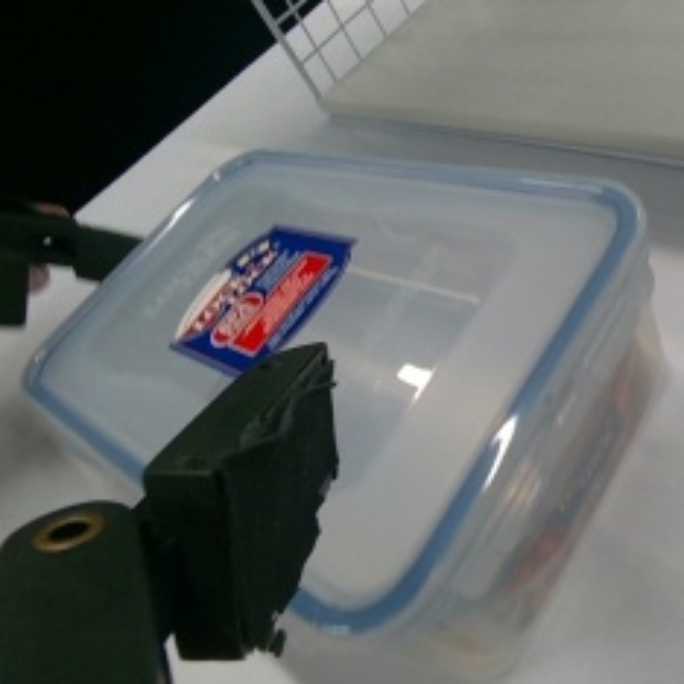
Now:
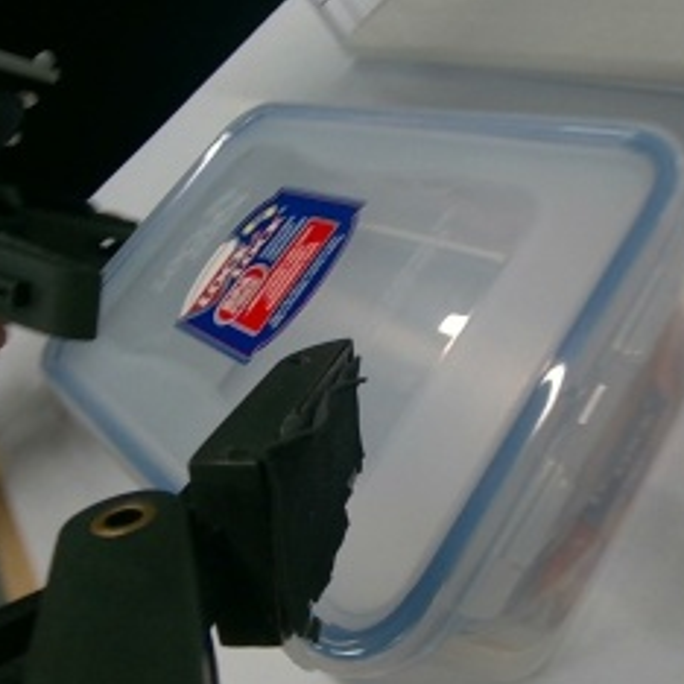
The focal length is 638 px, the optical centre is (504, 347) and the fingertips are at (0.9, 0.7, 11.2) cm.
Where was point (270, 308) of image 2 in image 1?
[267, 331]
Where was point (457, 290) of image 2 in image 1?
[436, 332]
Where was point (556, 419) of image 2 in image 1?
[536, 422]
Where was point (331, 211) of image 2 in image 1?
[325, 247]
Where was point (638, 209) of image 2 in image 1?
[602, 251]
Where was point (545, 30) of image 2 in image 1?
[512, 100]
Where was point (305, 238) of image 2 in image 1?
[300, 270]
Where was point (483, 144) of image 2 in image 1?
[464, 196]
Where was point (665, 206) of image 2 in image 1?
[625, 248]
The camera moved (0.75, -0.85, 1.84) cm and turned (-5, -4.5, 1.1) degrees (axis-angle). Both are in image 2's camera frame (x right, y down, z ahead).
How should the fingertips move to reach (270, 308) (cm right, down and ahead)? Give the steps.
Same point in image 1: (267, 331)
Lens distortion: small
Without the rotation = (267, 331) rotated by (5, 4.5, -1.1) degrees = (321, 280)
Shift in x = 321 - 270 = 51 px
Pixels from centre = 321 - 504 = -183 px
Depth = (focal length * move right - pixels from centre * move ahead) / shift = (638 * 0.75 - (-183) * 1.84) / 51 = (478.5 - (-336.72)) / 51 = 815.22 / 51 = 16.0 cm
Right of the camera = (x - centre x) * depth / focal length = (270 - 504) * 16.0 / 638 = -5.9 cm
Down from the camera = (y - centre y) * depth / focal length = (308 - 347) * 16.0 / 638 = -1.0 cm
Offset = (right, down, depth) - fingertips = (-5.9, -1.0, 16.0) - (0.9, 0.7, 11.2) = (-6.8, -1.7, 4.8) cm
Would closing now pinch that exact spot? no
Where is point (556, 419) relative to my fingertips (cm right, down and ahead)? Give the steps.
Same point in image 1: (536, 422)
Lens distortion: small
Without the rotation = (536, 422) rotated by (5, 4.5, -1.1) degrees = (587, 365)
Shift in y = 365 - 419 = -54 px
Pixels from centre = 365 - 347 = 18 px
Depth = (focal length * move down - pixels from centre * move ahead) / shift = (638 * (-0.85) - 18 * 1.84) / (-54) = (-542.3 - 33.12) / (-54) = -575.42 / (-54) = 10.7 cm
Right of the camera = (x - centre x) * depth / focal length = (556 - 504) * 10.7 / 638 = 0.9 cm
Down from the camera = (y - centre y) * depth / focal length = (419 - 347) * 10.7 / 638 = 1.2 cm
Offset = (right, down, depth) - fingertips = (0.9, 1.2, 10.7) - (0.9, 0.7, 11.2) = (0.0, 0.5, -0.5) cm
Would closing now pinch that exact spot? yes
